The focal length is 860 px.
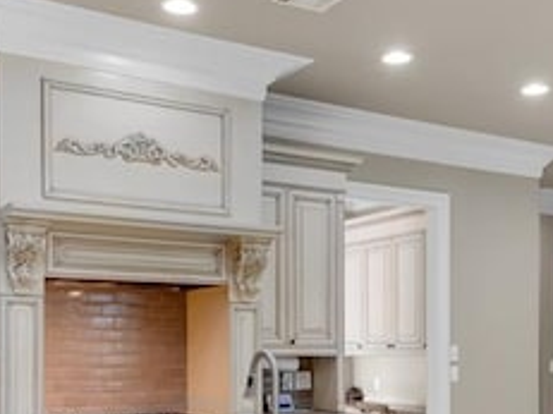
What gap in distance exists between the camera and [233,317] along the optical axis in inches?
186

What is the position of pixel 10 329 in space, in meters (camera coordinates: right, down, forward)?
(-1.24, 0.58, 4.04)

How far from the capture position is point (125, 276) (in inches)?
175

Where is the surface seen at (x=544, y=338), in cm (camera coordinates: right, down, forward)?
(259, 127, 810)

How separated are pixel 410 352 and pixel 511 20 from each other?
9.39 feet

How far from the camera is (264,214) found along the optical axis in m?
5.06

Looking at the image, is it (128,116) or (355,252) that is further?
(355,252)

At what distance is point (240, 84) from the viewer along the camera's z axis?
475cm

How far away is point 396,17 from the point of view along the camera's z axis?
416 cm

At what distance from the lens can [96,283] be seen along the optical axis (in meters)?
4.91

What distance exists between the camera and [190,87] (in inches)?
181

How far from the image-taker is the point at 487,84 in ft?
16.9

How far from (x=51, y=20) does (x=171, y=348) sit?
197 centimetres

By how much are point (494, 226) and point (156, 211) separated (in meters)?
3.04

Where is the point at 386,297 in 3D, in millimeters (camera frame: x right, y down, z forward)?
(867, 722, 6699)

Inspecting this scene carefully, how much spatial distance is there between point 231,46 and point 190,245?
3.43 ft

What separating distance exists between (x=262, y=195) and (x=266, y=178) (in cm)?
23

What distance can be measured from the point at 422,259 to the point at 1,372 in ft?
10.8

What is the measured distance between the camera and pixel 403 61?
477 cm

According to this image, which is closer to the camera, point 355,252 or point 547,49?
point 547,49
